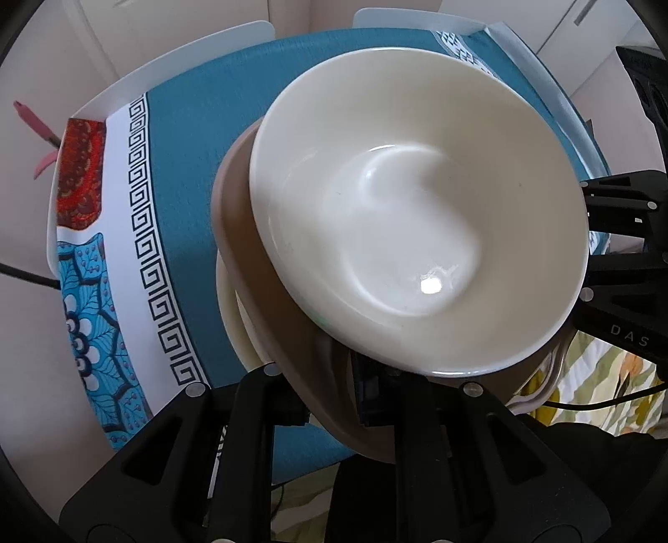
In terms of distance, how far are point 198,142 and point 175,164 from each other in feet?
0.08

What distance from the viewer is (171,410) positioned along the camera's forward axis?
53 millimetres

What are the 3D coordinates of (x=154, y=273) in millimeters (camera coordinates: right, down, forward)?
(-119, 3, 139)

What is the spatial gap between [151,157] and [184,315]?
5.33 inches

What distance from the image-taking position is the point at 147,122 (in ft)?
0.54

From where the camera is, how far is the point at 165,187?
0.15 m

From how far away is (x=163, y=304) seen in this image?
0.14 meters

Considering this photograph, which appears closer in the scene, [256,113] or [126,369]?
[126,369]

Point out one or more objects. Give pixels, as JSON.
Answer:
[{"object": "tan plate", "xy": [250, 293]}]

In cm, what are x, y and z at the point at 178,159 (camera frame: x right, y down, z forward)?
(-11.7, -8.1, 15.4)

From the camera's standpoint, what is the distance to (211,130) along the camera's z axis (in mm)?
161

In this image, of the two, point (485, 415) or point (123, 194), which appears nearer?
point (485, 415)

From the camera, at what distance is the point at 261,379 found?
0.07 m

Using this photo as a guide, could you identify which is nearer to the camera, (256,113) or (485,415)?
(485,415)

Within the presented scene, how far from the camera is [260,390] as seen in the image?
65 millimetres

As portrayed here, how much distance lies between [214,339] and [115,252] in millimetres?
106

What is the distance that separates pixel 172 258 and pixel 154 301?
0.101 feet

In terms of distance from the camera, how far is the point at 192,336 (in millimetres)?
134
